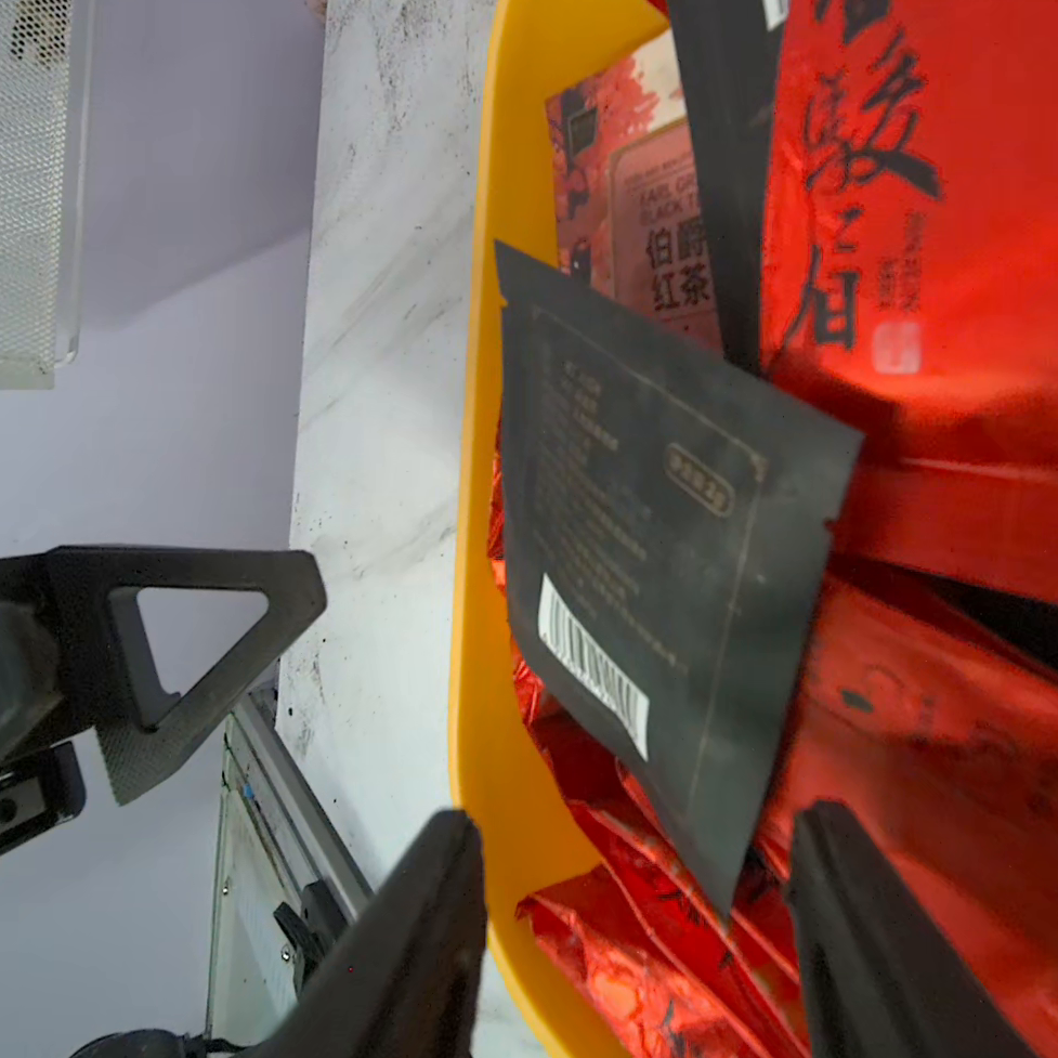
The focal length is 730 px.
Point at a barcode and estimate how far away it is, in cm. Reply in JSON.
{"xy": [567, 640], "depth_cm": 14.6}
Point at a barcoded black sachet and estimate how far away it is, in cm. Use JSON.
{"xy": [676, 478], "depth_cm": 10.8}
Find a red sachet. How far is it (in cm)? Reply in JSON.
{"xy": [1036, 301], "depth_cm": 7.4}
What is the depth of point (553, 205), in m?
0.183
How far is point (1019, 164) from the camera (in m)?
0.075
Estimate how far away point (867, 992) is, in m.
0.068
